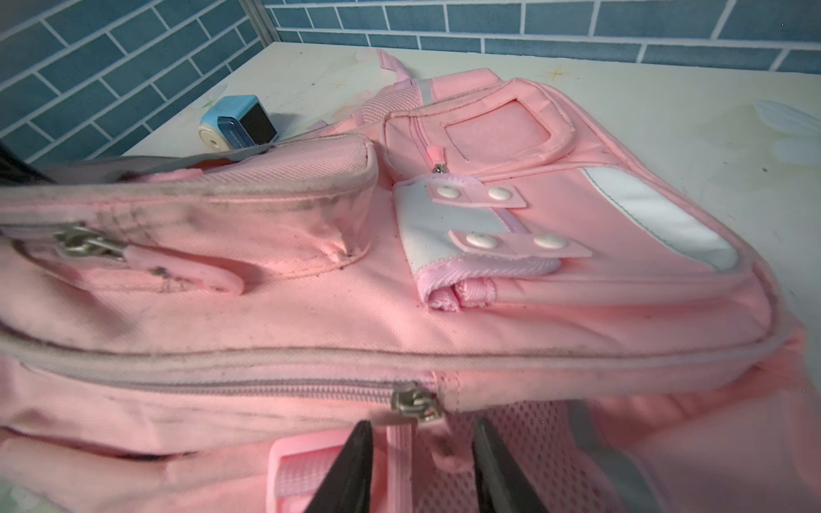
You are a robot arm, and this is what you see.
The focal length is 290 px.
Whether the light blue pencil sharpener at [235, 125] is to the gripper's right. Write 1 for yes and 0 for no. 0
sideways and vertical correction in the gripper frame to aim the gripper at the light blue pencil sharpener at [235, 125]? left by 0.242 m and up by 0.073 m
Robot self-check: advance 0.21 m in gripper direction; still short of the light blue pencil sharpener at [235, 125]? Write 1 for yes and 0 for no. 1
